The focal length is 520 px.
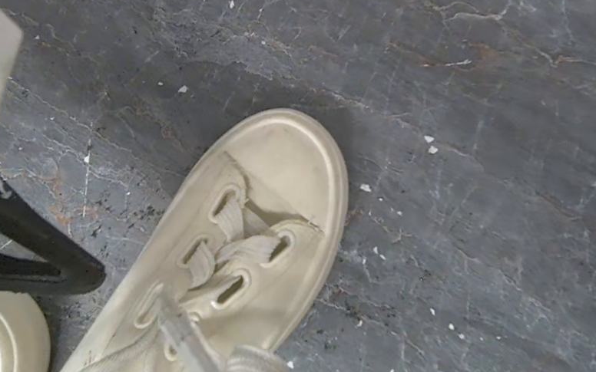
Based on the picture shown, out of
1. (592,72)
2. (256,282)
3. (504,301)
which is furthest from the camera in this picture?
(592,72)

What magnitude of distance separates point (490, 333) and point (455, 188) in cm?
8.4

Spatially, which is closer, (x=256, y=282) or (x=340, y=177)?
(x=256, y=282)

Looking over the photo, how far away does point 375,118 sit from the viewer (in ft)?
1.156

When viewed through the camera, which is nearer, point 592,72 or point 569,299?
point 569,299

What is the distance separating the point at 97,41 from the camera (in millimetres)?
344

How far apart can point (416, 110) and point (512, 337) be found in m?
0.143

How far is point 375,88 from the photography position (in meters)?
0.356

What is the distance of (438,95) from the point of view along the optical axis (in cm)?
35.9

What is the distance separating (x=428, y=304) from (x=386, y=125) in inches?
4.29

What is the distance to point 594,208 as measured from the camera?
35.6 centimetres

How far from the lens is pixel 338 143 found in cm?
34.7

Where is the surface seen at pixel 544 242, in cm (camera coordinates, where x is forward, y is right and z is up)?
(34.9, 15.4, -3.2)

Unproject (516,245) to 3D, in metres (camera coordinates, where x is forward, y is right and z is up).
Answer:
(0.347, 0.136, -0.033)

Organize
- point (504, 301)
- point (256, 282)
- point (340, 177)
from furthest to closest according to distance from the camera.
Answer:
point (504, 301), point (340, 177), point (256, 282)

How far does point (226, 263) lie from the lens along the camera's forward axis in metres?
0.289

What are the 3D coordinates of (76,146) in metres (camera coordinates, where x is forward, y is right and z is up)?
(0.331, -0.149, 0.025)

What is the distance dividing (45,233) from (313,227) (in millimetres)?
161

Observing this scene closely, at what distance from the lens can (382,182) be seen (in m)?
0.346

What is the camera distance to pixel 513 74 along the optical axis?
367 millimetres

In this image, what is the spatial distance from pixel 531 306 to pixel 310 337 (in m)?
0.138

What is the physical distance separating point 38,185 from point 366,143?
218 millimetres

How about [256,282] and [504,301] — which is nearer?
[256,282]
